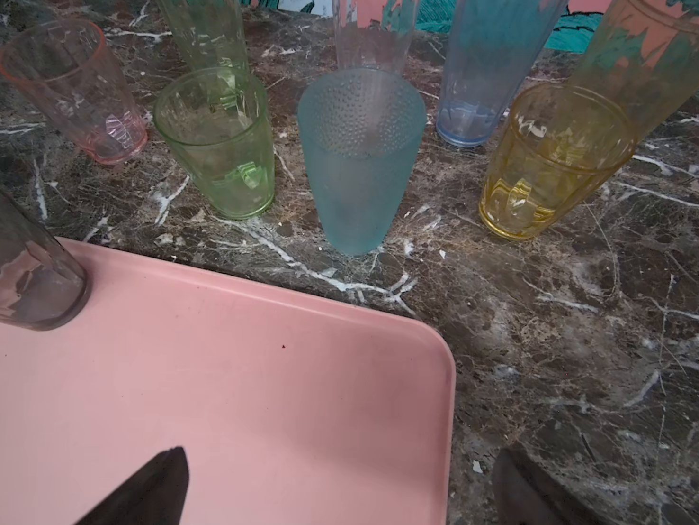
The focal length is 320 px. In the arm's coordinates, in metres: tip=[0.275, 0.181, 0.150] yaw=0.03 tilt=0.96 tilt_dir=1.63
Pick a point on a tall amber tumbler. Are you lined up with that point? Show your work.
Tall amber tumbler: at (665, 40)
Spot straight below the gripper: (341, 469)
Error right in the image ≈ 0.205 m
Error up in the image ≈ 0.217 m
Image right, in the arm's axes = (cos(yaw), sin(yaw)) = (cos(0.03), sin(0.03)) = (1.000, 0.030)
Image up, in the arm's axes = (-sin(yaw), cos(yaw)) = (-0.030, 1.000)
Move = error right * image right + error up * image up = 0.205 * (1.000, 0.030) + 0.217 * (-0.030, 1.000) = (0.198, 0.223) m
Goal = tip + move = (0.275, 0.181) + (0.198, 0.223) = (0.473, 0.404) m
Distance to move = sqrt(0.198^2 + 0.223^2) = 0.298 m
Lined up (within 0.02 m)? 0.298 >= 0.02, so no
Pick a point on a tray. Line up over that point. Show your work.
Tray: at (299, 389)
Spot straight below the gripper: (341, 469)
Error right in the image ≈ -0.031 m
Error up in the image ≈ 0.049 m
Image right, in the arm's axes = (cos(yaw), sin(yaw)) = (cos(0.03), sin(0.03)) = (1.000, 0.030)
Image up, in the arm's axes = (-sin(yaw), cos(yaw)) = (-0.030, 1.000)
Move = error right * image right + error up * image up = -0.031 * (1.000, 0.030) + 0.049 * (-0.030, 1.000) = (-0.032, 0.048) m
Goal = tip + move = (0.275, 0.181) + (-0.032, 0.048) = (0.243, 0.229) m
Distance to move = sqrt((-0.032)^2 + 0.048^2) = 0.058 m
Already lined up (within 0.02 m)? 0.058 >= 0.02, so no
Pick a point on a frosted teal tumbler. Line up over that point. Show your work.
Frosted teal tumbler: at (358, 194)
Spot straight below the gripper: (341, 469)
Error right in the image ≈ 0.014 m
Error up in the image ≈ 0.148 m
Image right, in the arm's axes = (cos(yaw), sin(yaw)) = (cos(0.03), sin(0.03)) = (1.000, 0.030)
Image up, in the arm's axes = (-sin(yaw), cos(yaw)) = (-0.030, 1.000)
Move = error right * image right + error up * image up = 0.014 * (1.000, 0.030) + 0.148 * (-0.030, 1.000) = (0.010, 0.148) m
Goal = tip + move = (0.275, 0.181) + (0.010, 0.148) = (0.285, 0.329) m
Distance to move = sqrt(0.010^2 + 0.148^2) = 0.148 m
Already lined up (within 0.02 m)? 0.148 >= 0.02, so no
